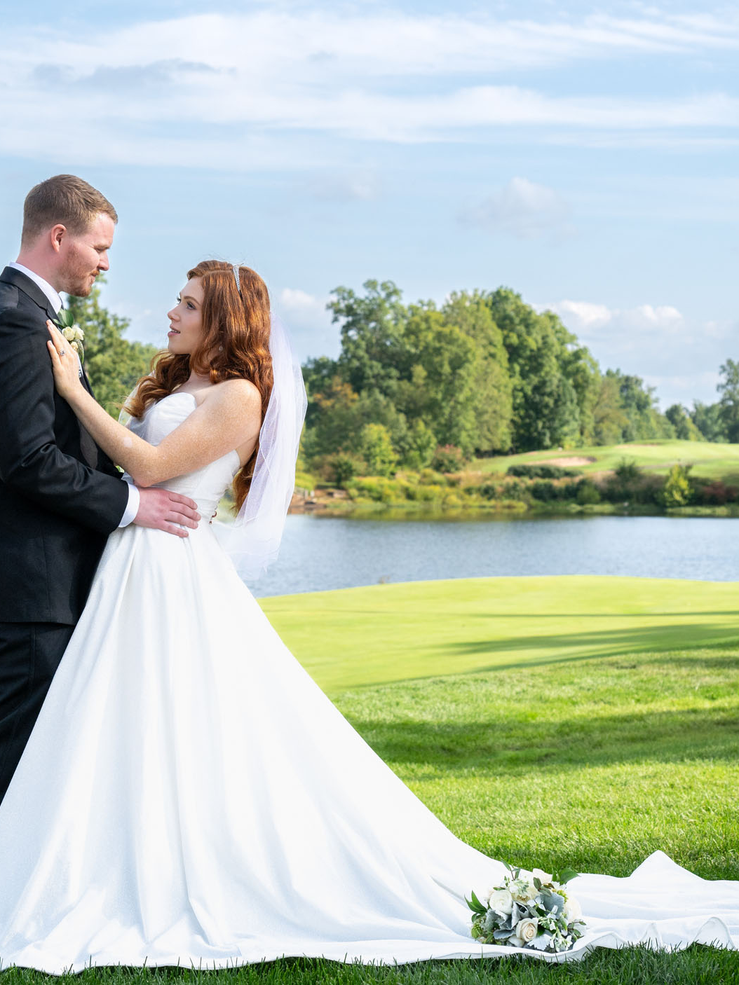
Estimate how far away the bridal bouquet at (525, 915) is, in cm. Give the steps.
Edges: (468, 905), (580, 905)
Real size ≈ 36.0 cm
Size in the image = 580 − 468 = 112 px
Focal length ≈ 1190 px
Distance = focal length × real size ÷ size in the image = 1190 × 36.0 ÷ 112 = 382.5 cm
